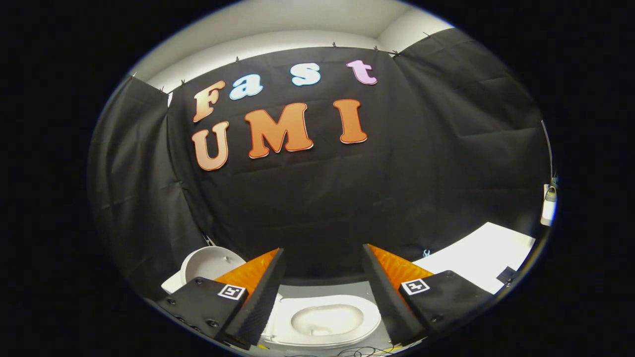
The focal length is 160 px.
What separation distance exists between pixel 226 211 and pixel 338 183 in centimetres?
80.5

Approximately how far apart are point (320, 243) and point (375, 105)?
1.133 meters

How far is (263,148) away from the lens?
910 millimetres

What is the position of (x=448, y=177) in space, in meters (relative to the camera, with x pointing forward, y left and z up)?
(0.848, -0.840, 0.061)

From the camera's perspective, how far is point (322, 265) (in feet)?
3.464

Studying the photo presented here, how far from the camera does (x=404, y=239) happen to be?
3.266ft

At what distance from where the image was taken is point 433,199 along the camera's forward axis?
93.9 centimetres

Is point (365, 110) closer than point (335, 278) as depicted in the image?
Yes

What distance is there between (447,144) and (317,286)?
5.199ft

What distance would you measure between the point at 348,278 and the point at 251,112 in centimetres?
156.1

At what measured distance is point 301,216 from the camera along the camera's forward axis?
38.92 inches

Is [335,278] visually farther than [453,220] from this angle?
Yes

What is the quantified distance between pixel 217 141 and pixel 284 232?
841 millimetres

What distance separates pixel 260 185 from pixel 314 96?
0.735 meters

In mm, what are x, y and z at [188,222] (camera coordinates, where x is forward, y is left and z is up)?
(865, 993, -316)

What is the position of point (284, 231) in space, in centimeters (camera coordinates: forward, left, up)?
(101.3, 25.4, -34.9)

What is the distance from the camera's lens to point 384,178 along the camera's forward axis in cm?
95.9

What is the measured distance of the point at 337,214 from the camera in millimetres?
983

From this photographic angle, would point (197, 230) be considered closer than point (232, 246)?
Yes

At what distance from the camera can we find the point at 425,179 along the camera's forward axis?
938 millimetres

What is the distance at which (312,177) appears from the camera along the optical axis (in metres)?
0.953
